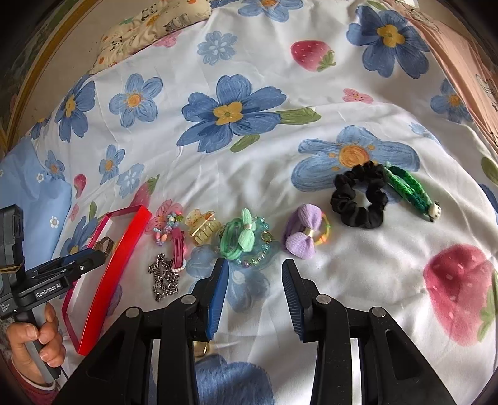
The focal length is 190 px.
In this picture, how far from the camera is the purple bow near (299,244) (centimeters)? around 16.8 cm
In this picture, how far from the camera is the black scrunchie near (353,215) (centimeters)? around 15.8 cm
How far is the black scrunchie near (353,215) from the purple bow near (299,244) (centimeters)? around 5.7 cm
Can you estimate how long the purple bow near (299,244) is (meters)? around 0.048 m
